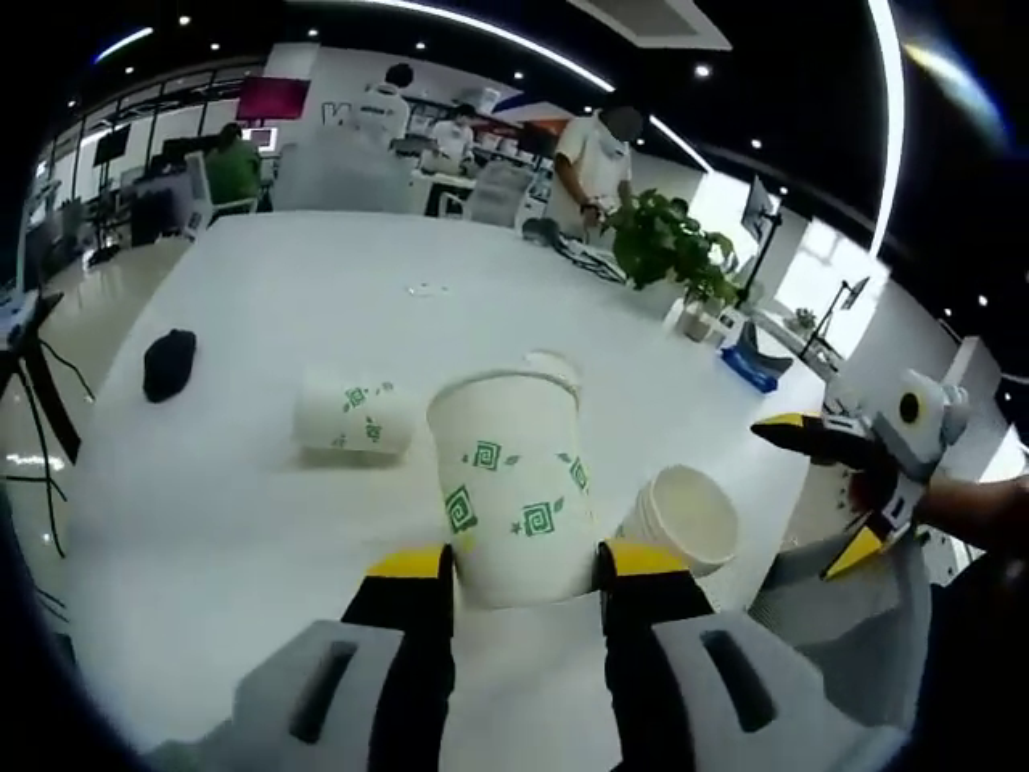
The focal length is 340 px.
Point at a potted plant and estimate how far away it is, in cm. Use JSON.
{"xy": [666, 253], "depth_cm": 71.1}
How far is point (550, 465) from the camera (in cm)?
11.1
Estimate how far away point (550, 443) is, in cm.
11.5
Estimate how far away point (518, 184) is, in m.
2.254
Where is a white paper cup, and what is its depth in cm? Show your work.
Position in the image: (505, 430)
Edges: (444, 498), (587, 477)
Span in the image = √((587 − 444)² + (498 − 477)²) = 145 px
Physical span ≈ 5.2 cm
Distance = focal length × physical span ÷ span in the image = 340 × 5.2 ÷ 145 = 12.2 cm
